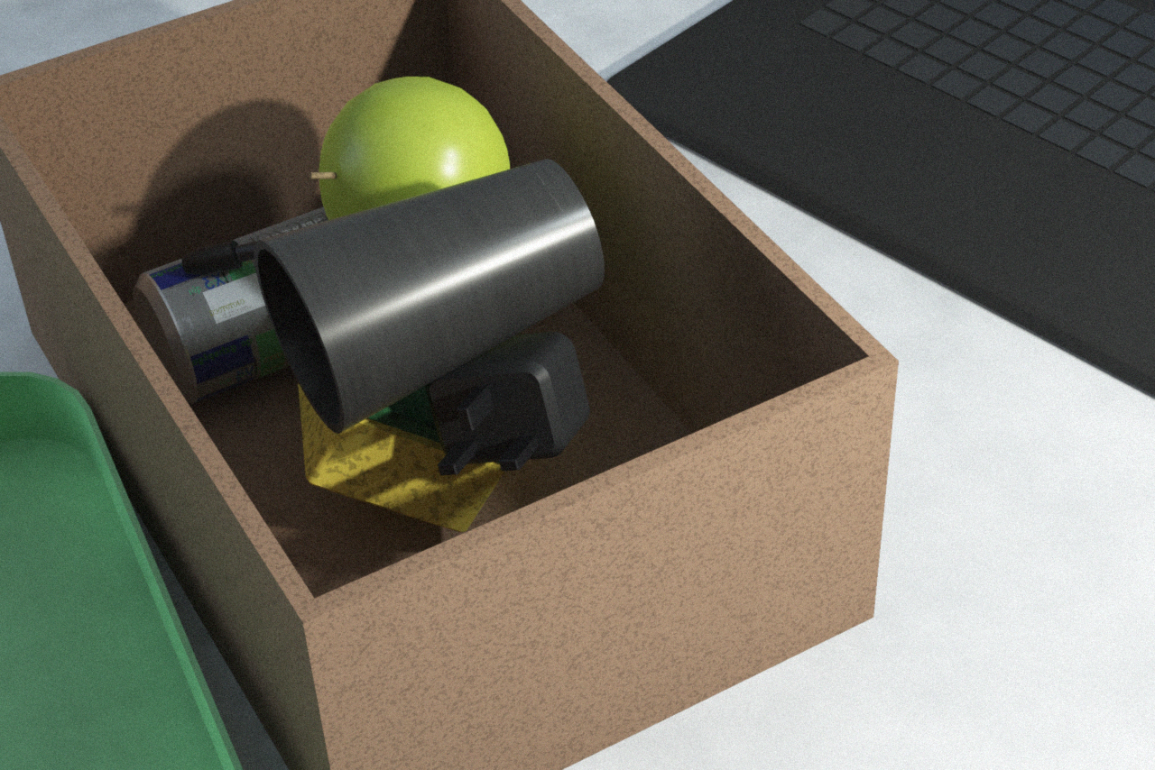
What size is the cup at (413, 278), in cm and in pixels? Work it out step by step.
True size ≈ 11.2 cm
Edges: (280, 345), (581, 195)
Size in the image = √((581 − 280)² + (345 − 195)²) = 336 px
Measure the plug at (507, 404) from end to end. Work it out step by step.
True size ≈ 5.0 cm
Edges: (435, 422), (583, 386)
Size in the image = √((583 − 435)² + (422 − 386)²) = 152 px
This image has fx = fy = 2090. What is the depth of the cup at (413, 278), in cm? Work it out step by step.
Distance from the camera = focal length × true size / size in the image = 2090 × 11.2 / 336 = 69.7 cm
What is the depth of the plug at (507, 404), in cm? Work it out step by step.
Distance from the camera = focal length × true size / size in the image = 2090 × 5.0 / 152 = 68.8 cm
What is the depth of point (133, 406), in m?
0.69
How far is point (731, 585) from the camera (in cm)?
66.4
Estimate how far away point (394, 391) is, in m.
0.65
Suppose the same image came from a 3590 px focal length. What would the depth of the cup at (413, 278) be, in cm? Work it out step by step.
Distance from the camera = focal length × true size / size in the image = 3590 × 11.2 / 336 = 119.7 cm
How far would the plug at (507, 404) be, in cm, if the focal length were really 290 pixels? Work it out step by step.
Distance from the camera = focal length × true size / size in the image = 290 × 5.0 / 152 = 9.5 cm
